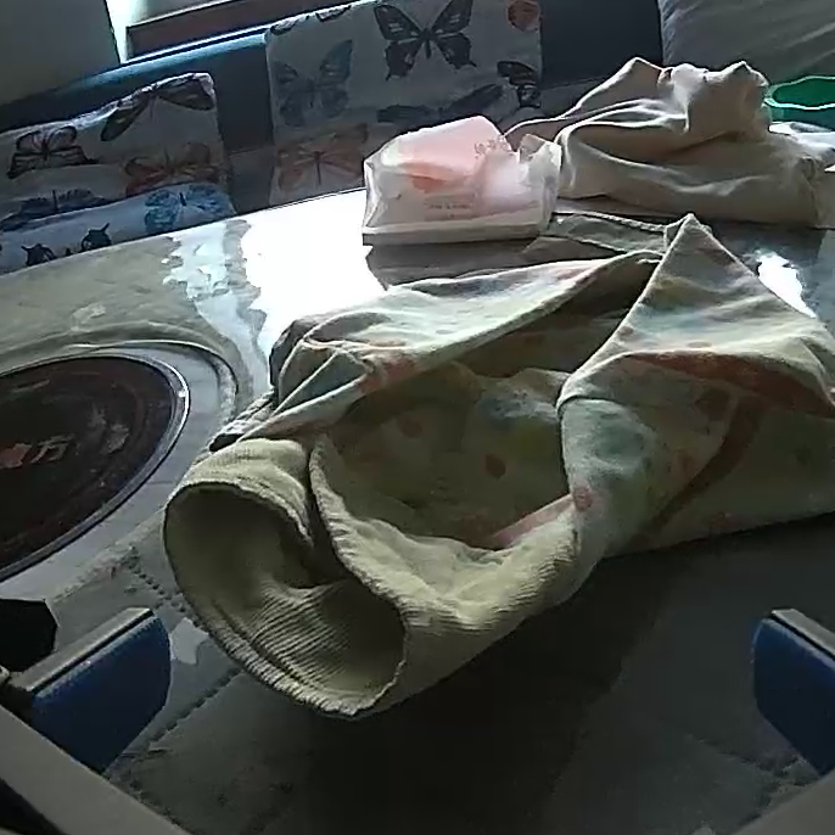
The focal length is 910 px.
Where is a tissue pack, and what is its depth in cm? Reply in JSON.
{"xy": [460, 191], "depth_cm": 56.3}
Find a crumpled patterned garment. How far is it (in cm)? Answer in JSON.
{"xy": [581, 435], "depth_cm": 28.2}
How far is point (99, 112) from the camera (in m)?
1.89
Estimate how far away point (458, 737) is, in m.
0.24
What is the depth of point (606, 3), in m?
1.94
